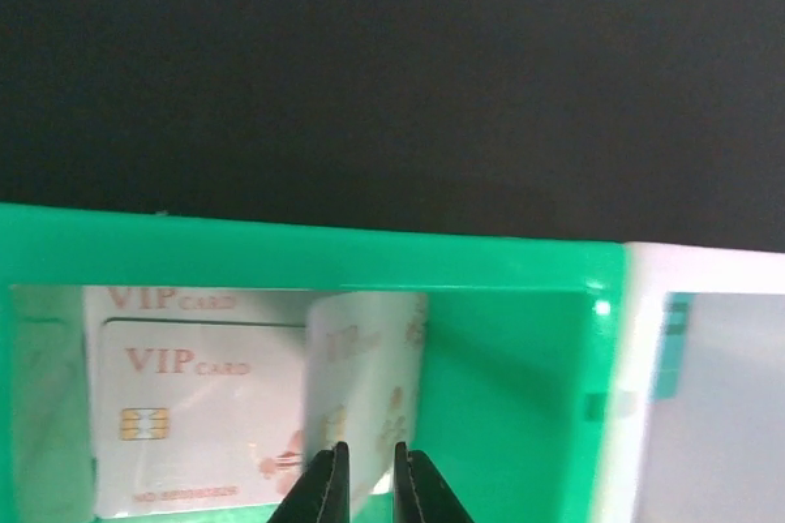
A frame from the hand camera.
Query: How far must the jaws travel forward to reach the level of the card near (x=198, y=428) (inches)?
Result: approximately 1.5 inches
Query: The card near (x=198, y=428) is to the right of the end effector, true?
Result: no
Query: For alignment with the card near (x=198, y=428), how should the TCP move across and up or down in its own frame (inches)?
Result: left: 1.9 inches; down: 0.8 inches
